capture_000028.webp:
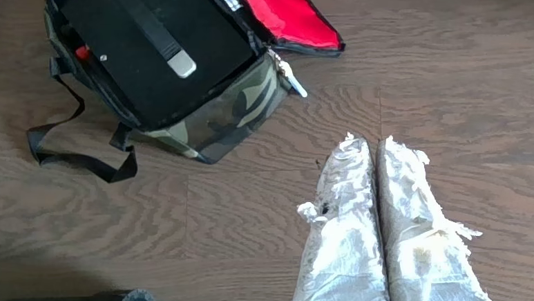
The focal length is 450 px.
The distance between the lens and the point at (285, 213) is 66 cm.
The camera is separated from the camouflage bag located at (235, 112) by 61 cm.
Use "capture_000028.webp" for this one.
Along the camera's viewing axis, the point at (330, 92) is 69 cm out.
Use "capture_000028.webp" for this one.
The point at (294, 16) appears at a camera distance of 66 cm.
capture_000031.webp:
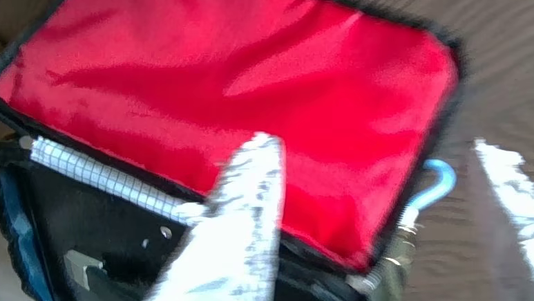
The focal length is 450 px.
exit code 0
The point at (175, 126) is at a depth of 30 cm.
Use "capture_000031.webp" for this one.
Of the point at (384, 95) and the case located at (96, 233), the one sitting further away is the case located at (96, 233).
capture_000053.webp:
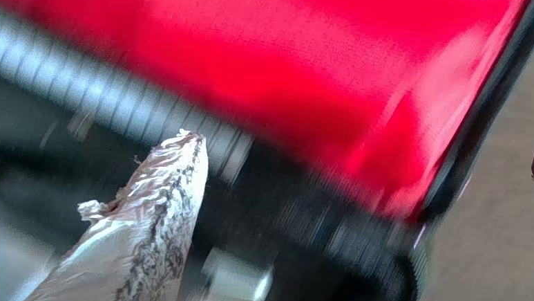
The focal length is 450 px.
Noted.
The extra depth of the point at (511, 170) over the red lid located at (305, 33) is 13 cm.
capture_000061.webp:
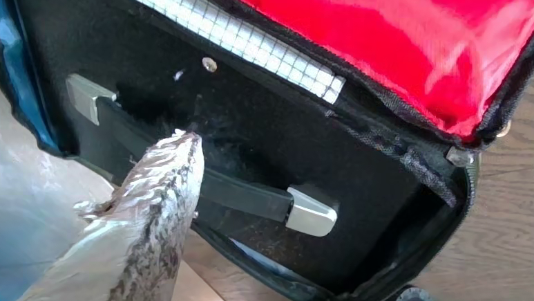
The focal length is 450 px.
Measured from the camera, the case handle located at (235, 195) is 27 cm away.
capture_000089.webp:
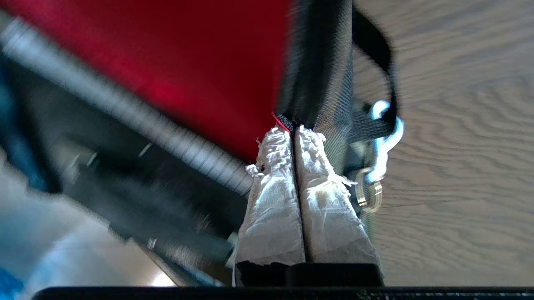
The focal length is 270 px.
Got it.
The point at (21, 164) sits 25 cm from the camera.
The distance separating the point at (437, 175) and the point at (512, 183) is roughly 6 cm.
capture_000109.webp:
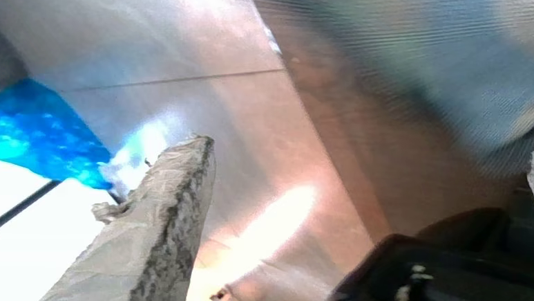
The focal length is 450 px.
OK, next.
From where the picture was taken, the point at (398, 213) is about 65 cm away.
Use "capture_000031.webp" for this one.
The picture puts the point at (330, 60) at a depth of 31 cm.
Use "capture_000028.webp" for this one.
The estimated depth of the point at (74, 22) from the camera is 65 cm.
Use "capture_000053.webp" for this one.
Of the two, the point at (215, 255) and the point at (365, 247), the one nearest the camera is the point at (365, 247).
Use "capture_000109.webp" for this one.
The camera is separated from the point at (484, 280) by 29 cm.
